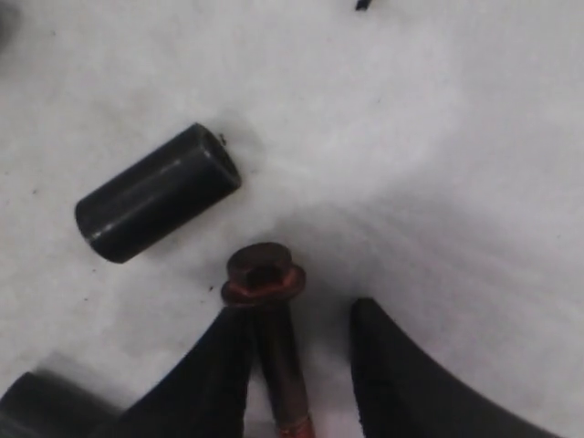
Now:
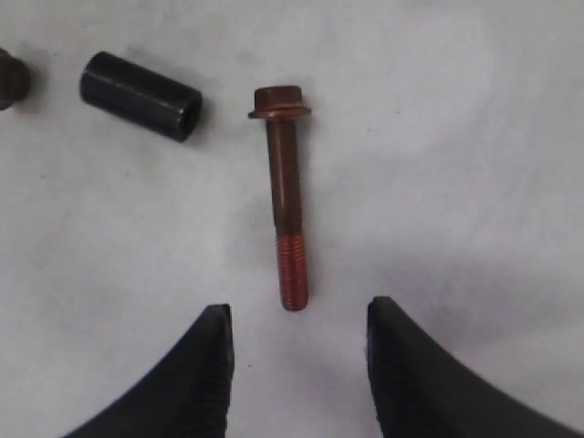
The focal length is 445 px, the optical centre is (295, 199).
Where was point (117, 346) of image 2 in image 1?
out of view
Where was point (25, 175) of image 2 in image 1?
out of view
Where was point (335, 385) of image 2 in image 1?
out of view
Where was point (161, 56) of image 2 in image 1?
[97, 365]
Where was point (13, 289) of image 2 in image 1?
out of view
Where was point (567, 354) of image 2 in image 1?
out of view
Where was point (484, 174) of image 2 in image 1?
out of view
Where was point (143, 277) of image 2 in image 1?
out of view
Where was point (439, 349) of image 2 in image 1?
on the gripper
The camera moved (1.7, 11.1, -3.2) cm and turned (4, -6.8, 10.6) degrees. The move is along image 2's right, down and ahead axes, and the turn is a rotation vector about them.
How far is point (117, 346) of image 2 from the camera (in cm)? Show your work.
Match in image 1: out of view, so can't triangulate
Estimated depth: about 16.8 cm
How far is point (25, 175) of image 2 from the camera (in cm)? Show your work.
Match in image 1: out of view, so can't triangulate
Estimated depth: about 16.2 cm
